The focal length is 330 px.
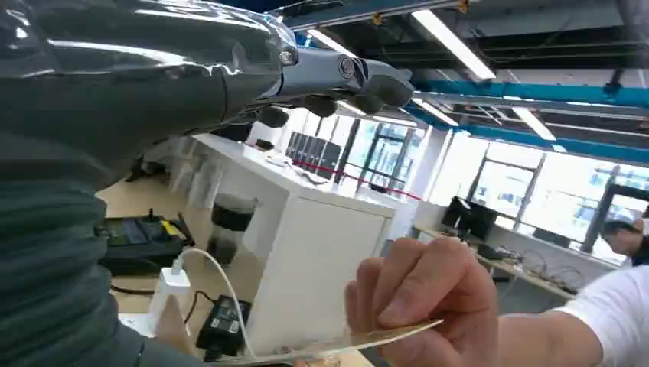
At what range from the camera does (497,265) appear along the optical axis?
185.4 centimetres

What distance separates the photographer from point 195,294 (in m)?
0.504

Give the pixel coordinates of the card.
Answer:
(347, 346)
